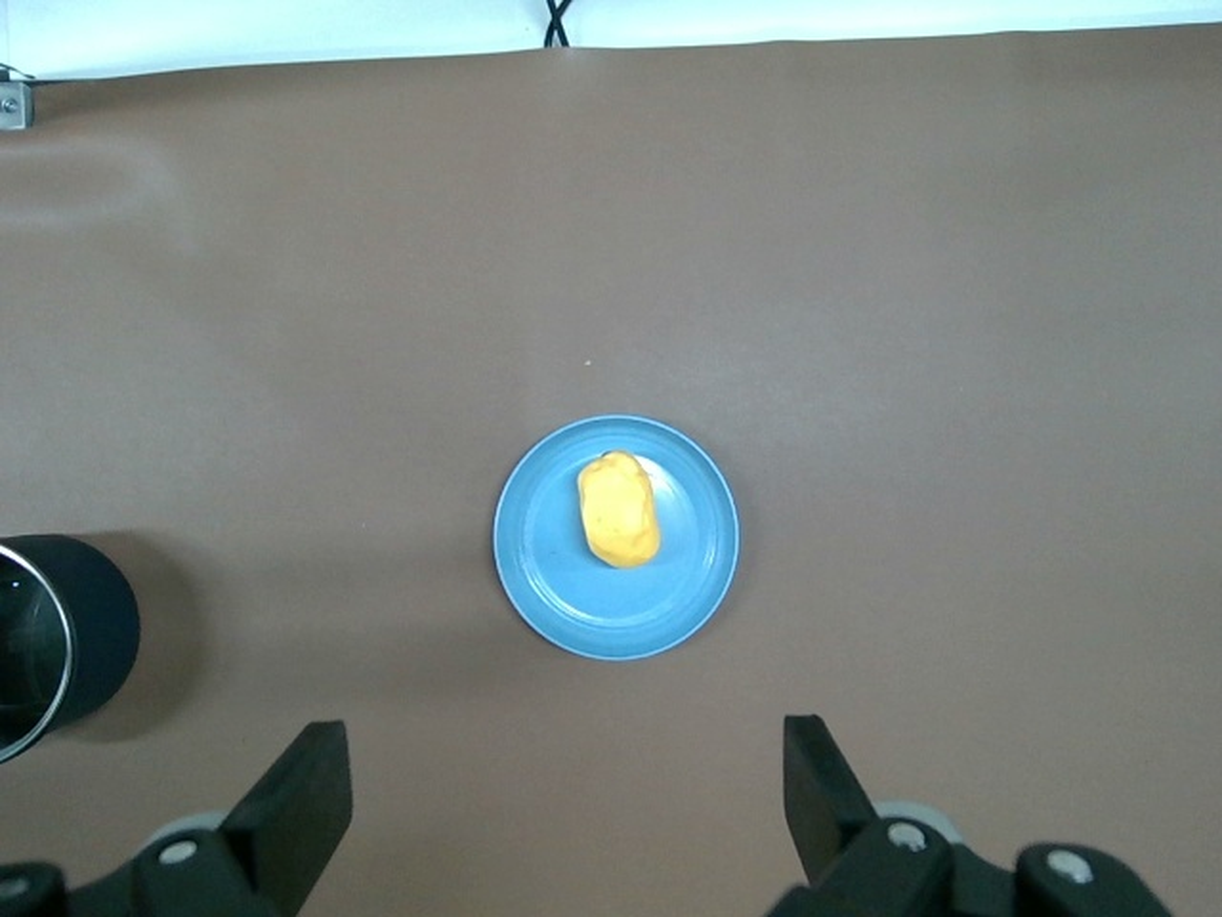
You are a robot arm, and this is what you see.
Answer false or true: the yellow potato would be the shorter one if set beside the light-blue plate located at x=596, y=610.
true
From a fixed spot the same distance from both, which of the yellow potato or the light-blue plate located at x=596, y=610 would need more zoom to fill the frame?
the yellow potato
